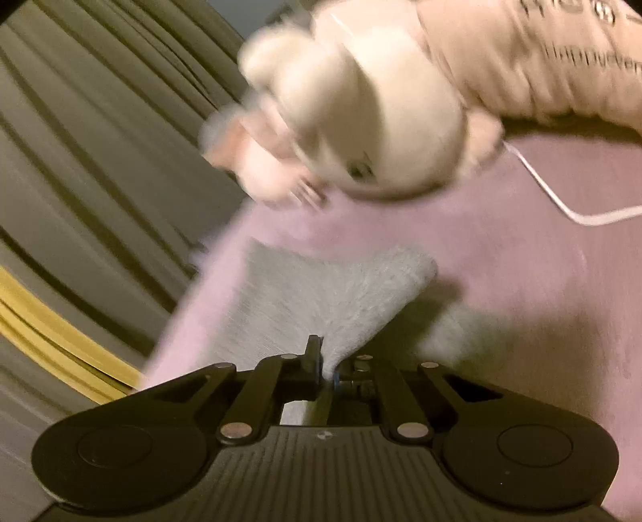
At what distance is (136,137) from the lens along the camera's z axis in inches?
37.37

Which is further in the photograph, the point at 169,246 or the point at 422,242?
the point at 169,246

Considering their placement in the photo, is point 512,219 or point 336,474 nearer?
point 336,474

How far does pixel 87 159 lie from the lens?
2.713 ft

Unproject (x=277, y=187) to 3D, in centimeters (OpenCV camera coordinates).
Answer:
(-6.6, -11.1, 38.4)

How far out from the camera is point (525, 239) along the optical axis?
18.0cm

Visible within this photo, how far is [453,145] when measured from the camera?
0.752ft

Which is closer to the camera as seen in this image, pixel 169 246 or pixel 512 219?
pixel 512 219

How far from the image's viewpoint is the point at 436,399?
0.229 feet

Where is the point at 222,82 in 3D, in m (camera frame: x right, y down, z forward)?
(-0.484, -0.870, 1.125)

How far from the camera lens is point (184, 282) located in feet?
3.829

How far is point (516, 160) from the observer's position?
222 mm

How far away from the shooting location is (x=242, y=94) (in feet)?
3.935

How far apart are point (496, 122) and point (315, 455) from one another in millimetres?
292

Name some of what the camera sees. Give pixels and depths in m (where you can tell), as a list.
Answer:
- grey pant leg (321, 297)
- pale plush toy (361, 133): 0.220 m
- cover (542, 301): 0.150 m
- beige garment (542, 60): 0.138 m
- white cable (591, 219)

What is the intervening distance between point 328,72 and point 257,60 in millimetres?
108

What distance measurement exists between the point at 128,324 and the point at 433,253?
1200 mm

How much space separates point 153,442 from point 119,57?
1.450m
